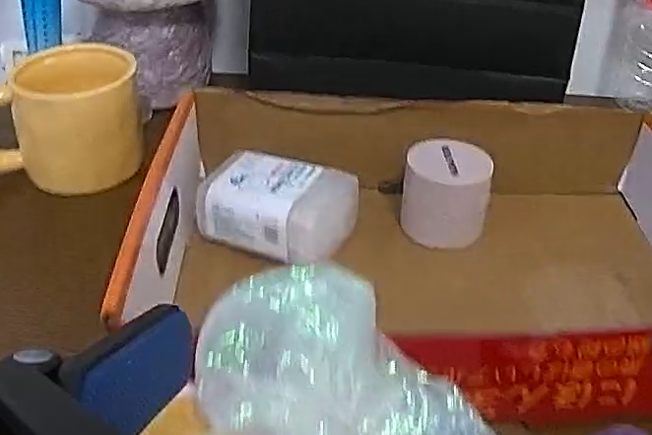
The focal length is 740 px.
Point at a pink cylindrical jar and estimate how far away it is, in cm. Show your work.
Position in the image: (447, 193)
Edge pixels: (440, 249), (452, 139)
Size in the image = sqrt((452 - 440)**2 + (249 - 139)**2) = 111 px
True size ~ 7.1 cm
Distance from the camera = focal length * true size / size in the image = 740 * 7.1 / 111 = 47.3 cm
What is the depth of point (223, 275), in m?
0.414
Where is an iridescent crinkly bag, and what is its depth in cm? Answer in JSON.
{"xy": [326, 396], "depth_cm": 24.0}
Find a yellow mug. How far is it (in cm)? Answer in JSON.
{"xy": [70, 134], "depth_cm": 44.6}
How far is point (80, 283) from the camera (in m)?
0.392
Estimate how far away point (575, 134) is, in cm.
52.0
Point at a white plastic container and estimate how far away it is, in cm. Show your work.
Position in the image: (277, 208)
Edge pixels: (200, 191), (354, 226)
Size in the image = sqrt((354 - 200)**2 + (226 - 191)**2) = 158 px
True size ~ 9.5 cm
Distance from the camera = focal length * true size / size in the image = 740 * 9.5 / 158 = 44.5 cm
